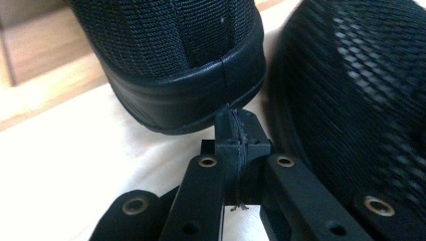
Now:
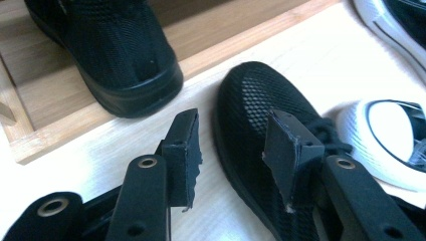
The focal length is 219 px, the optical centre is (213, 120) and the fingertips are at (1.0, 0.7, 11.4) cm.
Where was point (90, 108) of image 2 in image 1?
[87, 61]
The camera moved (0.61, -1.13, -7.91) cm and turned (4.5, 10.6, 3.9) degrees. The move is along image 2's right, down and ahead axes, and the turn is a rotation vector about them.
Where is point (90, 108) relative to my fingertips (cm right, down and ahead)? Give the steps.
Match in image 1: (87, 61)
Lens distortion: small
Without the rotation = (87, 61) rotated by (-4.5, -10.6, -3.9) degrees = (25, 83)
Disparity in x = 25 - 90 = -65 px
Pixels from centre = 25 - 213 = -188 px
Depth = (focal length · move right - pixels from centre · move ahead) / disparity = (219 · 0.61 - (-188) · (-7.91)) / (-65) = (133.59 - 1487.08) / (-65) = -1353.49 / (-65) = 20.8 cm
Right of the camera = (x - centre x) · depth / focal length = (90 - 213) · 20.8 / 219 = -11.7 cm
Down from the camera = (y - centre y) · depth / focal length = (108 - 120) · 20.8 / 219 = -1.1 cm
From the fingertips = (right, down, depth) - fingertips = (-11.7, -1.1, 20.8) - (1.0, 0.7, 11.4) = (-12.7, -1.8, 9.4) cm
Would the fingertips close on that exact spot? no
